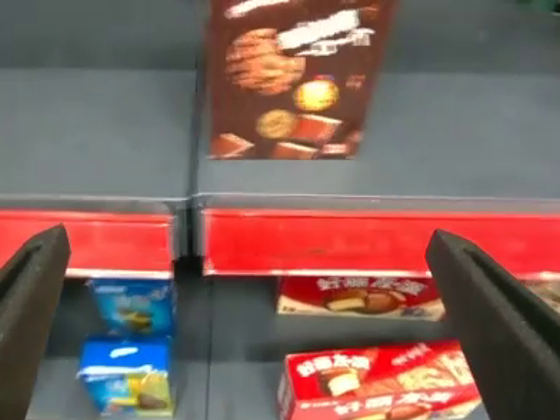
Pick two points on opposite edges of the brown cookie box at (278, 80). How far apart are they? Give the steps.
Real size ~ 9.2 cm
Endpoints: (209, 80), (373, 80)
Size in pixels = 373 - 209 = 164 px
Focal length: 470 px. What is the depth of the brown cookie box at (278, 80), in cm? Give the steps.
Depth = focal length * real size / size in pixels = 470 * 9.2 / 164 = 26.4 cm
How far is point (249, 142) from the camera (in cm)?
28.8
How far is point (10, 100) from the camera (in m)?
0.335
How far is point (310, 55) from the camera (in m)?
0.246
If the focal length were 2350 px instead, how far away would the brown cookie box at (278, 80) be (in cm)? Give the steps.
Depth = focal length * real size / size in pixels = 2350 * 9.2 / 164 = 131.8 cm
